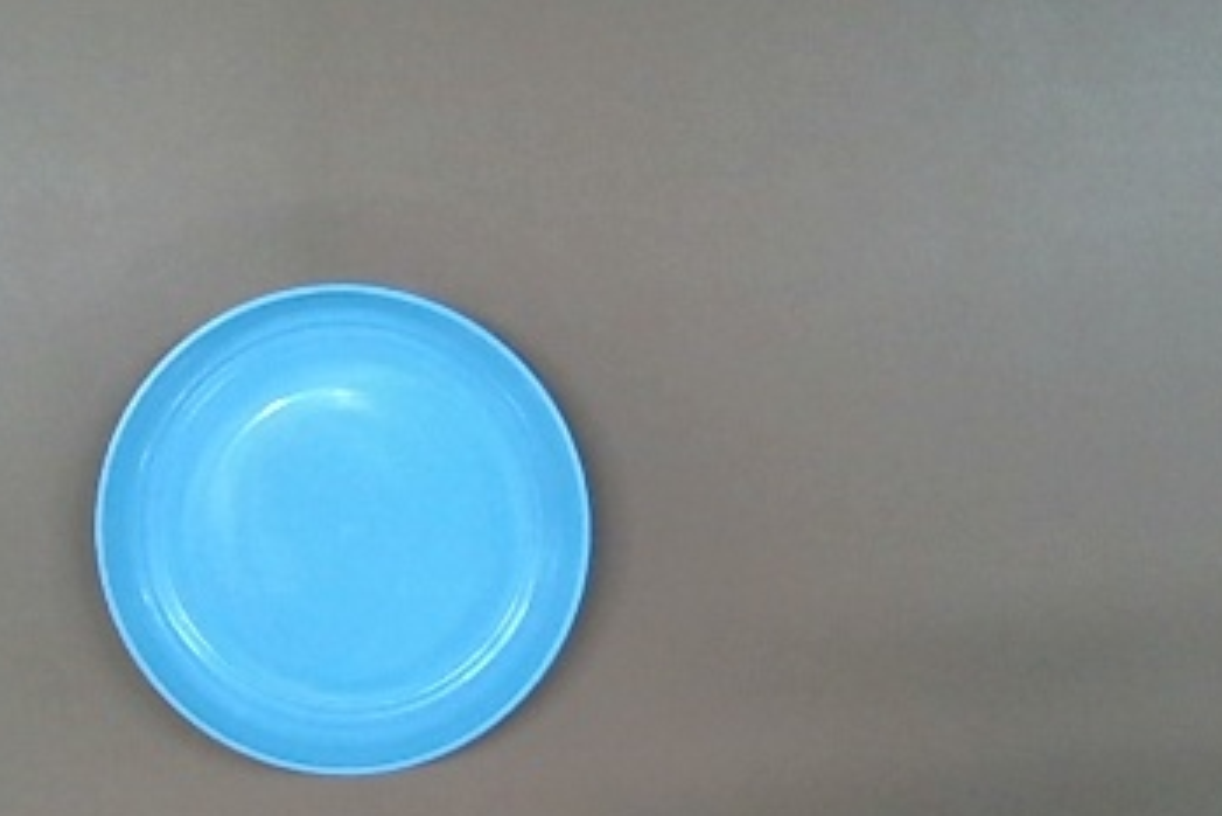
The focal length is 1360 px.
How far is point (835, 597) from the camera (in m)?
0.571
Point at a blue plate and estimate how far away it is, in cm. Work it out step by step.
Location: (341, 502)
Endpoints: (96, 528), (589, 528)
Size in the image = 589 − 96 = 493 px
Physical size ≈ 20.0 cm
Depth = focal length × physical size / size in the image = 1360 × 20.0 / 493 = 55.2 cm
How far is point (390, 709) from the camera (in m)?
0.569
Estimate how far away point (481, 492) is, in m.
0.560
